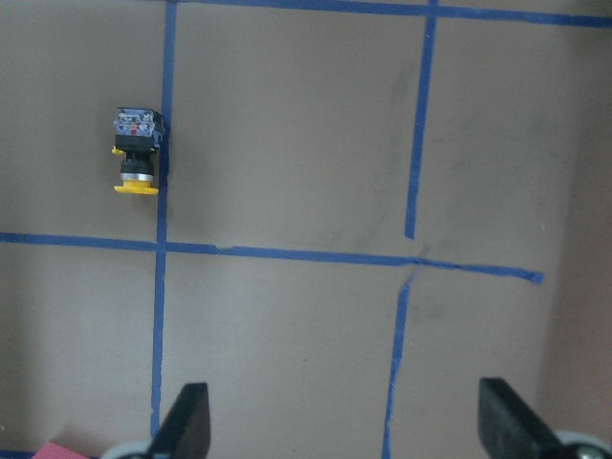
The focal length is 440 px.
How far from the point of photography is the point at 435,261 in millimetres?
435

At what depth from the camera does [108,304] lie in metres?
0.446

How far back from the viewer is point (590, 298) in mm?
436

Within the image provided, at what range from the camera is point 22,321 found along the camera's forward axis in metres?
0.450

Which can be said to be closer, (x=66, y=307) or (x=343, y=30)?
(x=343, y=30)

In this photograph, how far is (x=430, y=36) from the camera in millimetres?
409

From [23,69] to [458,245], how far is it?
450 millimetres

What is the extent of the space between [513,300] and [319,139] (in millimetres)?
248

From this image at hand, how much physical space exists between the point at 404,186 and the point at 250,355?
0.747ft

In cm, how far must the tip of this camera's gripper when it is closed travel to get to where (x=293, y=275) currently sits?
28.0

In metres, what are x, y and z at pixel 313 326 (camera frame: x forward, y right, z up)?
(0.445, 0.006, -0.096)

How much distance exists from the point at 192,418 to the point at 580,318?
1.439 feet

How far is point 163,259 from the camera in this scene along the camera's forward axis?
0.439m

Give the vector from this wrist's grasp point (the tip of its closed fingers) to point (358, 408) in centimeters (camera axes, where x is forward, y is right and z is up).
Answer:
(29.4, 4.0, -12.4)

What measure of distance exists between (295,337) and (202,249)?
0.128m

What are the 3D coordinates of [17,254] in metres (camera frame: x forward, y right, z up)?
(0.442, -0.289, -0.024)

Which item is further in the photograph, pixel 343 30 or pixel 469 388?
pixel 469 388

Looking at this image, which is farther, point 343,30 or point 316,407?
point 316,407

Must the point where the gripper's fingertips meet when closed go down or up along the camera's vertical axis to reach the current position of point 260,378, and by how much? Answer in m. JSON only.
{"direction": "down", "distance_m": 0.092}

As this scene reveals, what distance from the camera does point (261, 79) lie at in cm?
41.6

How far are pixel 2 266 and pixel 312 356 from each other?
32.4cm

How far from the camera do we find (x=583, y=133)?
1.368 feet

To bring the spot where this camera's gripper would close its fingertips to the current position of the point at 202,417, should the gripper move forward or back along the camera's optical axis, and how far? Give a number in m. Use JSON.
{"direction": "back", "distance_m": 0.024}

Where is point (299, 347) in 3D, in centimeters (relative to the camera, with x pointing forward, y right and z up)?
(44.7, -0.7, -11.7)

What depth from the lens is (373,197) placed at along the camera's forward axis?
428 mm
